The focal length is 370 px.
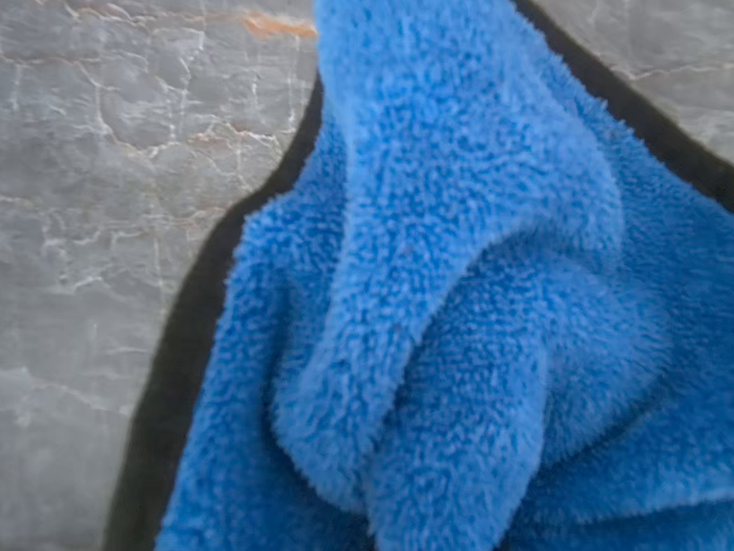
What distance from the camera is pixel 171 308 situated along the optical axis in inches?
5.17

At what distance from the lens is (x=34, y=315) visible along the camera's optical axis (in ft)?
0.456

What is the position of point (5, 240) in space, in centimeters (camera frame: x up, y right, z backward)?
(1.0, -11.1, -13.9)

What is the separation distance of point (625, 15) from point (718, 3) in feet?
0.111

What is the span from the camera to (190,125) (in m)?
0.133

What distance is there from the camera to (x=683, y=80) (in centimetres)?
11.5

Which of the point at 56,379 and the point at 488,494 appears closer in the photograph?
the point at 488,494

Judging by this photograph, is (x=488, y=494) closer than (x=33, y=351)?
Yes

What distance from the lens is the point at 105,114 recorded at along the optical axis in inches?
5.33

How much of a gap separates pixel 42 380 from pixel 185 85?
100mm

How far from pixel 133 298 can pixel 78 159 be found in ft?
0.142

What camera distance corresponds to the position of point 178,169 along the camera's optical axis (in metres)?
0.133

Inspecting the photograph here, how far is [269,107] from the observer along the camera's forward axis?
0.130 m

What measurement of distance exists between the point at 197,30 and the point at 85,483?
0.142 metres

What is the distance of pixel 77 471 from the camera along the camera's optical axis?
13.8 centimetres

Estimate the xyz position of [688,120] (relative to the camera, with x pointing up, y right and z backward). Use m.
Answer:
(0.050, 0.111, -0.115)

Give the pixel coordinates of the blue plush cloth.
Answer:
(474,309)

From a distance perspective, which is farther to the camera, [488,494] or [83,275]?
[83,275]
